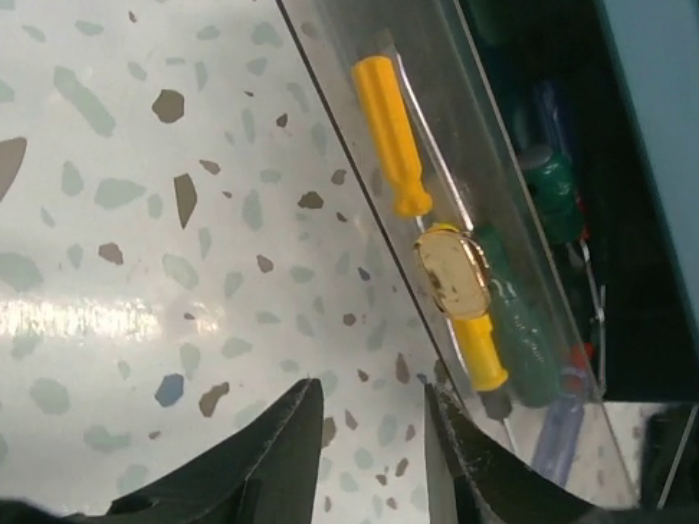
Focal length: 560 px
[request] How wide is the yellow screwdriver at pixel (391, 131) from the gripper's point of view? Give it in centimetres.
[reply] 1.7 centimetres
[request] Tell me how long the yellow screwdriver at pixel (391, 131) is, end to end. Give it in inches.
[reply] 2.7 inches
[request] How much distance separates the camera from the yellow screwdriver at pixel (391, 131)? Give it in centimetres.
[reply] 23.4 centimetres
